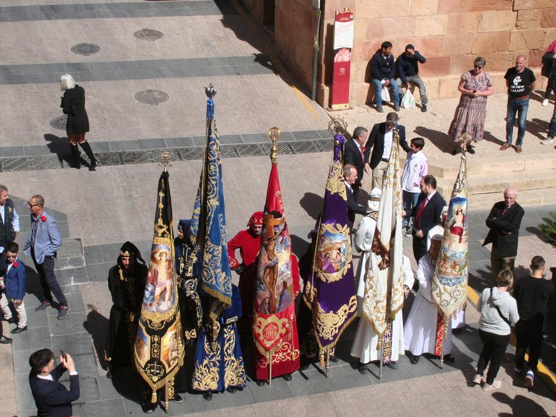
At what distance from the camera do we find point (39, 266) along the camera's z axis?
1053cm

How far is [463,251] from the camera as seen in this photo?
975cm

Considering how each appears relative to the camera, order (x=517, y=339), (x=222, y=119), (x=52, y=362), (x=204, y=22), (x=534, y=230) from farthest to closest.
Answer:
1. (x=204, y=22)
2. (x=222, y=119)
3. (x=534, y=230)
4. (x=517, y=339)
5. (x=52, y=362)

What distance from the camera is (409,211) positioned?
43.7 ft

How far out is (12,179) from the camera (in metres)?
13.9

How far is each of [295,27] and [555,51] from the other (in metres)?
5.43

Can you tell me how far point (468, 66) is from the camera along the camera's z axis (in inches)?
714

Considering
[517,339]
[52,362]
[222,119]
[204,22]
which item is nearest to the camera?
[52,362]

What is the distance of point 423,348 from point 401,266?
1.22m

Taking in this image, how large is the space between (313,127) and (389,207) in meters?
7.58

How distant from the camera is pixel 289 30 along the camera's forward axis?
1884cm

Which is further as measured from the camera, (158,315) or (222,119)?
(222,119)

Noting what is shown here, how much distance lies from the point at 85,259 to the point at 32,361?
4462 millimetres

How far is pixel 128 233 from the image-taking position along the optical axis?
12.7 meters

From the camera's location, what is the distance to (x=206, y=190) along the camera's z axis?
840 centimetres

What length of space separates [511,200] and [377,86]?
6460 mm

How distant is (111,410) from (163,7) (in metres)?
14.5

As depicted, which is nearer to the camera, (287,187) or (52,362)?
(52,362)

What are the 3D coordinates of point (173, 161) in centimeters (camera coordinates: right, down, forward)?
(-184, -83, 1493)

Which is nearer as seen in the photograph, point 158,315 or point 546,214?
point 158,315

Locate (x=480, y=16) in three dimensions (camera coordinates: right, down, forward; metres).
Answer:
(4.20, -3.98, 17.71)

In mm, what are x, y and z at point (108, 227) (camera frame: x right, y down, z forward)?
(-2575, 295, 12868)

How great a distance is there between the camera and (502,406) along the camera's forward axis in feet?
32.0
